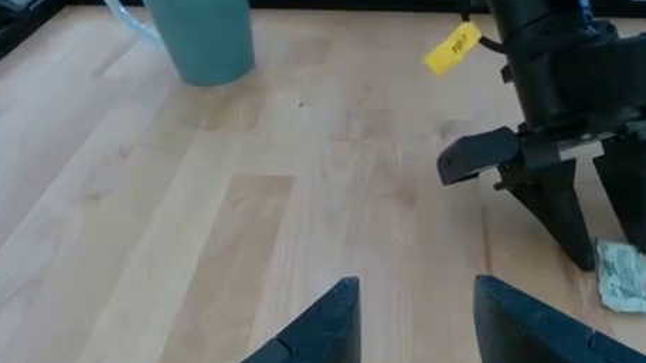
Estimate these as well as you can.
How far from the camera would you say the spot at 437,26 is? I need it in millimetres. 512 mm
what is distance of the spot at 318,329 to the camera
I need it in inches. 3.0 in
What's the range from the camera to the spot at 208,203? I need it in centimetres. 34.7 cm
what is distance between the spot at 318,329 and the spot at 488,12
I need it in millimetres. 529 mm
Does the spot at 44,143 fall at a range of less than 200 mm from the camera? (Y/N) N
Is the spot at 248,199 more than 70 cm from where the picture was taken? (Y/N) N
